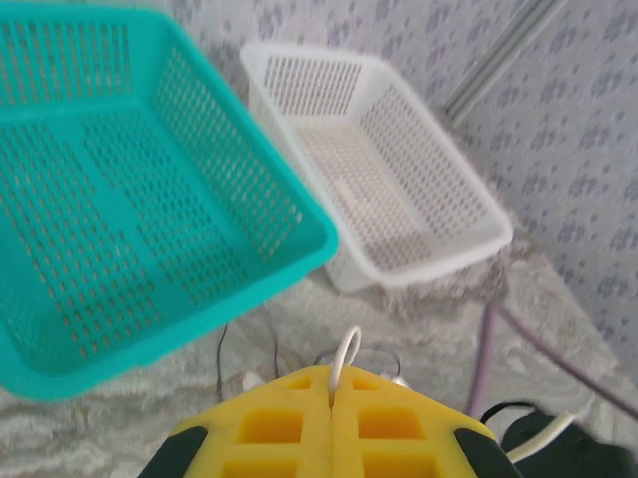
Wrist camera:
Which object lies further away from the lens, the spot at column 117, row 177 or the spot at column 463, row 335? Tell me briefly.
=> The spot at column 463, row 335 is the more distant one.
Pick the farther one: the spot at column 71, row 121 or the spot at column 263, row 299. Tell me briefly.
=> The spot at column 71, row 121.
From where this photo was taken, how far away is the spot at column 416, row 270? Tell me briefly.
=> That's 380 mm.
